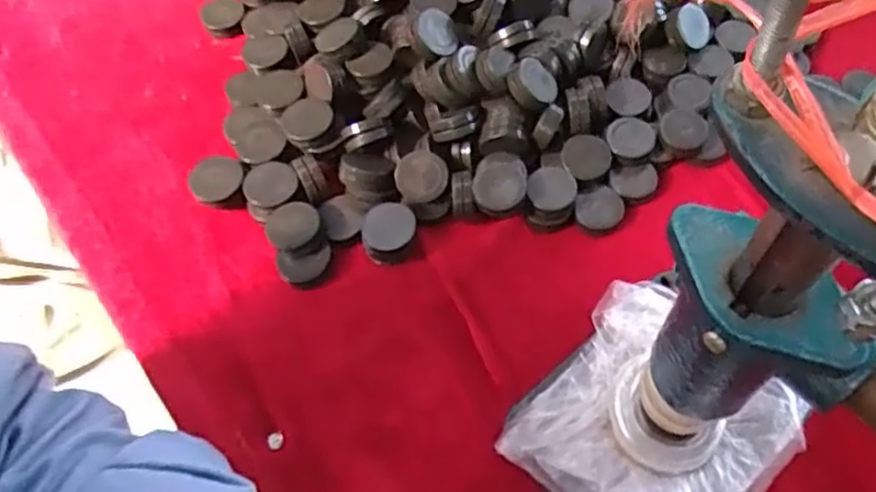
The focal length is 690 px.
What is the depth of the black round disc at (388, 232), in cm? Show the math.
Endpoints: (388, 202), (388, 263)
Real span ≈ 3.8 cm
Span in pixels = 263 - 202 = 61 px
Distance from the camera = focal length × real span / span in pixels = 690 × 3.8 / 61 = 43.0 cm
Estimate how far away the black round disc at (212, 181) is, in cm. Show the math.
Endpoints: (187, 178), (244, 178)
Real span ≈ 3.6 cm
Span in pixels = 244 - 187 = 57 px
Distance from the camera = focal length × real span / span in pixels = 690 × 3.6 / 57 = 43.6 cm
